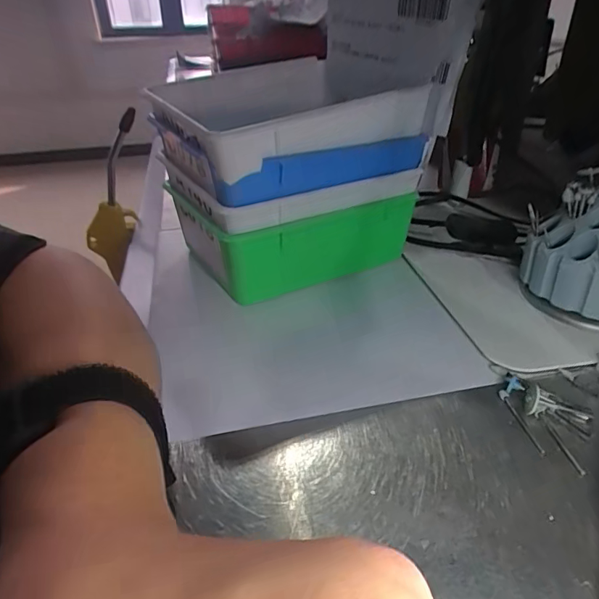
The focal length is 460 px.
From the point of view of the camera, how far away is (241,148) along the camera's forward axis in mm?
280

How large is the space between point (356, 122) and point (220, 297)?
0.608 ft

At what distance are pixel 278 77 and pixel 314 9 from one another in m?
0.302

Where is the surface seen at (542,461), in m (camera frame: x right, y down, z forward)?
(0.139, 0.093, 0.263)

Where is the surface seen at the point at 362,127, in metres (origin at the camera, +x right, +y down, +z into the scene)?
(0.042, -0.113, 0.303)

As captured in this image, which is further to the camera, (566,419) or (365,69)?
(365,69)

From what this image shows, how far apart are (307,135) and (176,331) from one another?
233mm

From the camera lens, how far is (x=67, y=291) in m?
0.236

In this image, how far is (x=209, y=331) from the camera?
42.8 cm

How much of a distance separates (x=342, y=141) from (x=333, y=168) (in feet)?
0.059

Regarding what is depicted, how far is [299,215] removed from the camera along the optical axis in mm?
317

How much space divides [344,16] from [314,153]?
151 mm

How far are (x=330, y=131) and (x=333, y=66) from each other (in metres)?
0.156

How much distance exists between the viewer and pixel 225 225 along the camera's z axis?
0.300 m

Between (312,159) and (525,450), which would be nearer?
(525,450)

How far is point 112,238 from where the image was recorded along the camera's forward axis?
54.4cm

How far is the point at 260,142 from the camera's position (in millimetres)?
273

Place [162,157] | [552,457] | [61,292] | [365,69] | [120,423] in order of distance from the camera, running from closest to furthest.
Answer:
[120,423] → [61,292] → [552,457] → [162,157] → [365,69]

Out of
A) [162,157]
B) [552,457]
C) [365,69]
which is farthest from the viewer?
[365,69]

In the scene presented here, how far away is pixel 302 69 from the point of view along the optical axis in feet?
1.391

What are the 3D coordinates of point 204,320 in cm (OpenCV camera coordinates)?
(-8.6, 1.9, 42.0)

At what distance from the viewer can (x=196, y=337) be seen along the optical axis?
43.1cm

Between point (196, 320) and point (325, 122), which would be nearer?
point (325, 122)
